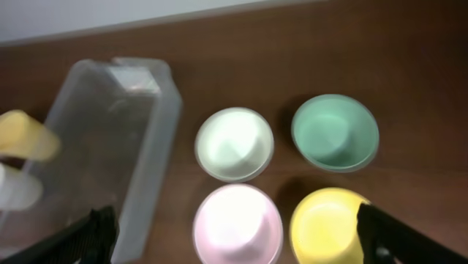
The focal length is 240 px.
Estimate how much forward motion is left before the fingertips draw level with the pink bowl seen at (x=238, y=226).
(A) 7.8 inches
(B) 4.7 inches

(A)

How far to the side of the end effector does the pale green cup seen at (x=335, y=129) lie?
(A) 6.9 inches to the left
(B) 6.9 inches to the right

(B)

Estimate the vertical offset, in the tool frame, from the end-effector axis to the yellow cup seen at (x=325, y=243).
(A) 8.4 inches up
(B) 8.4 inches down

(B)

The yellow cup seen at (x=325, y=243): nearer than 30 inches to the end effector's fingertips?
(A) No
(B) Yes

(B)

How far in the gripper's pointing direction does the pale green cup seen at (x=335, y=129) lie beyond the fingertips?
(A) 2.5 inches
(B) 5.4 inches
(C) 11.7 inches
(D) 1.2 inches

(C)

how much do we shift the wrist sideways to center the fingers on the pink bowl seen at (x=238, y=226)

0.3 inches to the right

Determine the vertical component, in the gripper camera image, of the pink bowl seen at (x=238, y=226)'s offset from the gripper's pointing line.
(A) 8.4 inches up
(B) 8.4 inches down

(B)

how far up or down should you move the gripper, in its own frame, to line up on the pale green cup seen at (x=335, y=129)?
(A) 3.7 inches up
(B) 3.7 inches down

(B)

